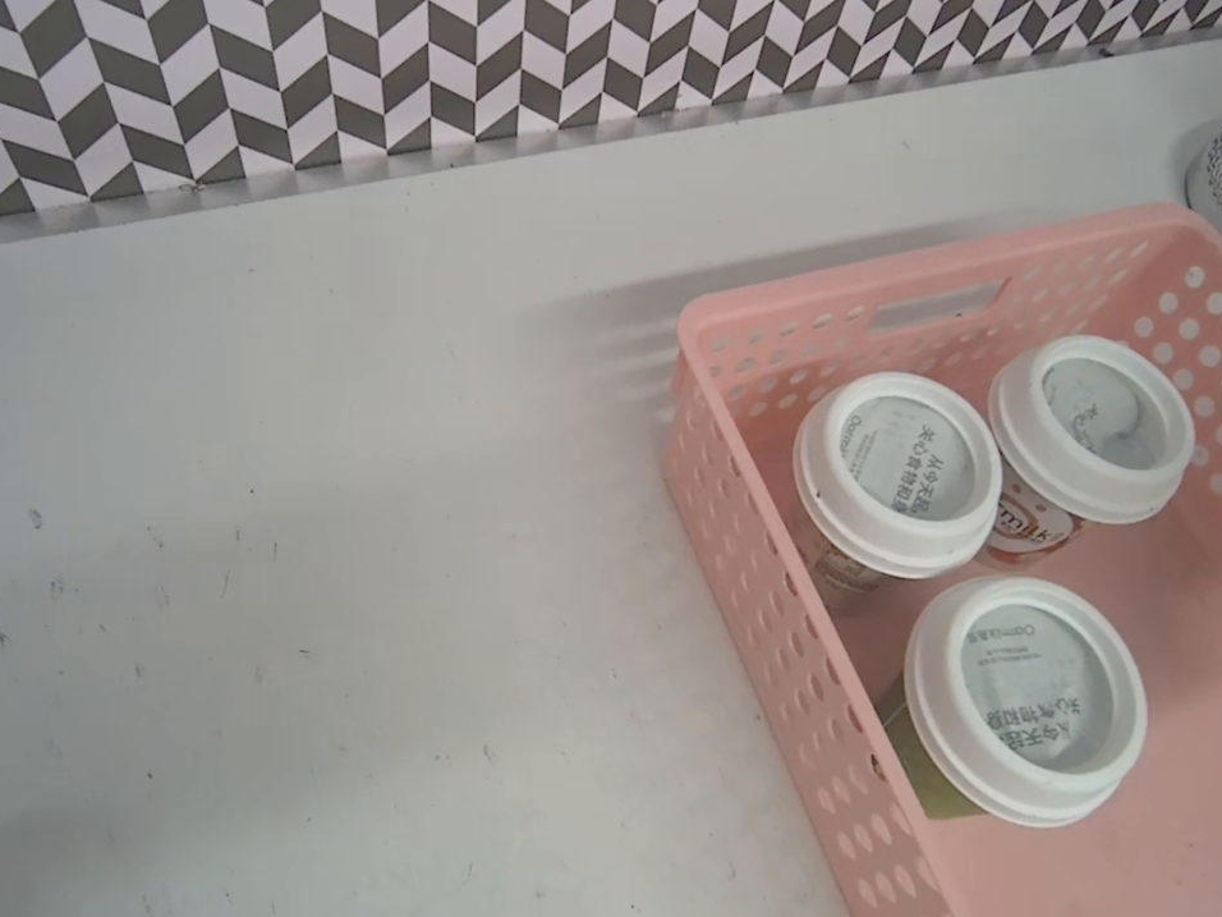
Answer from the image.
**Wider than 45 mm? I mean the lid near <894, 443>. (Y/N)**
Y

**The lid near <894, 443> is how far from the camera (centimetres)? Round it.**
31 cm or so.

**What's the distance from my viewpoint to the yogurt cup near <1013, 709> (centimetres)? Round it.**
That's 27 cm.

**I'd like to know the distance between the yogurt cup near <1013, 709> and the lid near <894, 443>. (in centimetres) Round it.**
It comes to 9 cm.

